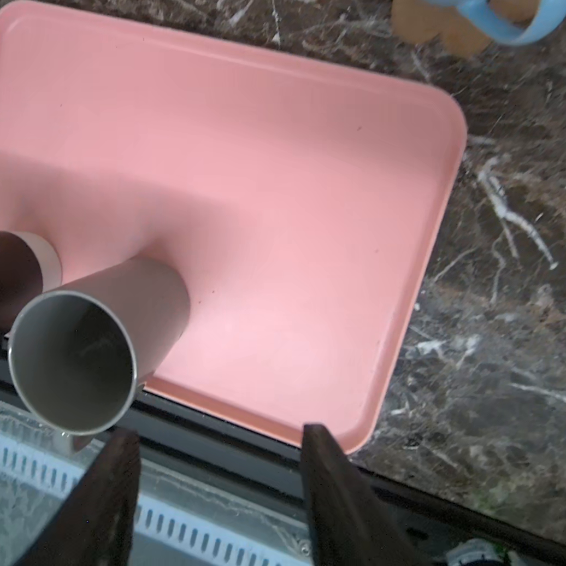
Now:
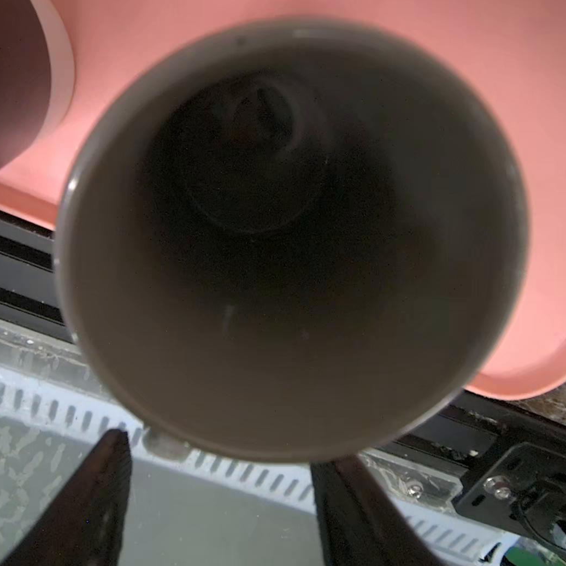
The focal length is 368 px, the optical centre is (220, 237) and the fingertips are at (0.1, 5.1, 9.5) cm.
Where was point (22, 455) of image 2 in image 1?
[34, 515]
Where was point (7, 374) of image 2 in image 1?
[27, 449]
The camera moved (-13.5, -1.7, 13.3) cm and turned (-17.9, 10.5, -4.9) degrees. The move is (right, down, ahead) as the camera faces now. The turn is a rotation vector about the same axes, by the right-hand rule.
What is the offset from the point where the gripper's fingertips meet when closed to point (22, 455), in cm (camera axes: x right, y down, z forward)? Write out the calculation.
Same point in image 1: (34, 515)
Lens distortion: small, but non-square pixels can throw off triangulation
Depth ~ 24.7 cm
Right of the camera ~ -13.3 cm
Down from the camera ~ 13.7 cm
Offset = (right, down, depth) - fingertips = (-13.3, 13.7, 24.7) - (0.1, 5.1, 9.5) = (-13.4, 8.6, 15.2) cm
Between the fingers? no
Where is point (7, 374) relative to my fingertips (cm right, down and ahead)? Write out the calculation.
Same point in image 1: (27, 449)
Lens distortion: small, but non-square pixels can throw off triangulation
Depth ~ 22.1 cm
Right of the camera ~ -12.8 cm
Down from the camera ~ 7.7 cm
Offset = (right, down, depth) - fingertips = (-12.8, 7.7, 22.1) - (0.1, 5.1, 9.5) = (-12.9, 2.6, 12.6) cm
Between the fingers? no
